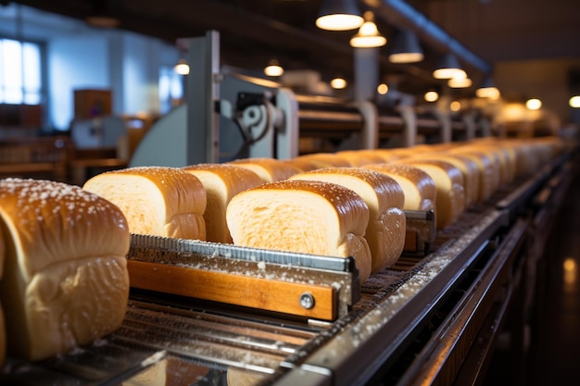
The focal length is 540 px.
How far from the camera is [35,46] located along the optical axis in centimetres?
1642

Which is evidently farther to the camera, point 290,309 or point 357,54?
point 357,54

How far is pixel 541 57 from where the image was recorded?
1411 centimetres

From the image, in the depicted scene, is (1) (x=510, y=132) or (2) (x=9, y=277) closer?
(2) (x=9, y=277)

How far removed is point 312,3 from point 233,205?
6.00m

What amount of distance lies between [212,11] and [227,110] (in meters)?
4.55

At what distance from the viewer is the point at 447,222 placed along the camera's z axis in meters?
2.11

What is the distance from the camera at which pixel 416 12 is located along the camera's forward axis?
248 inches

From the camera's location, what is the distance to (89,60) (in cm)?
1625

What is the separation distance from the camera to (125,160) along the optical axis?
7578 millimetres

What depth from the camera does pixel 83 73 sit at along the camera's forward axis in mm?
16422

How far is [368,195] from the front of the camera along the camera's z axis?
4.76 feet

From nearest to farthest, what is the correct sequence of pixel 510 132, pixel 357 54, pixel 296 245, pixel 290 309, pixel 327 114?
pixel 290 309 < pixel 296 245 < pixel 327 114 < pixel 357 54 < pixel 510 132

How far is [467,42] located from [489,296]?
549 inches

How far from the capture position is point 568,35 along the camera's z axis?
44.5 ft

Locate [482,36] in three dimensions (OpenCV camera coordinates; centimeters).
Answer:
(514, -419, 1438)

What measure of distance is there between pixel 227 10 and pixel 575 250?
5314 millimetres

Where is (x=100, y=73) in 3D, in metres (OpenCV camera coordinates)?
(-5.68, -3.58, 16.12)

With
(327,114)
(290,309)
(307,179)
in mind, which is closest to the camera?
(290,309)

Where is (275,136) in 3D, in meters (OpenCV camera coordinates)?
(-0.08, -0.30, 2.86)

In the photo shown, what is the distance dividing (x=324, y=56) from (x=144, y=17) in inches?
221

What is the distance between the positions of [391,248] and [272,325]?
0.54 meters
